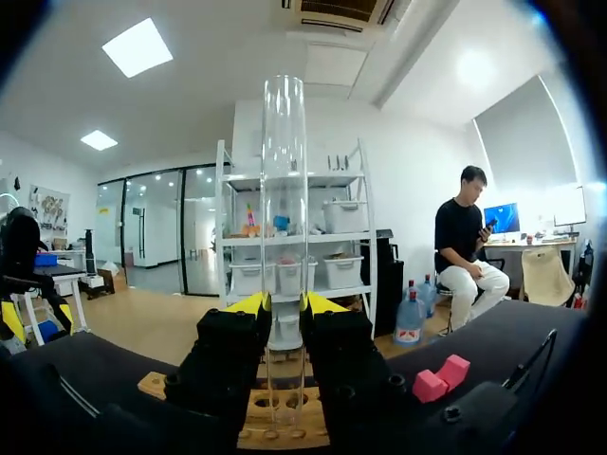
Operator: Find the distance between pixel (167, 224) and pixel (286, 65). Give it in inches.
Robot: approx. 128.5 inches
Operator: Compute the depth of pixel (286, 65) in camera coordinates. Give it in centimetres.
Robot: approx. 148.8 centimetres
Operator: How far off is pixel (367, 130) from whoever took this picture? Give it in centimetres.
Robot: approx. 198.3 centimetres
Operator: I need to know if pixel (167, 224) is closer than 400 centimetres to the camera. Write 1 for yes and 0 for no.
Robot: 1
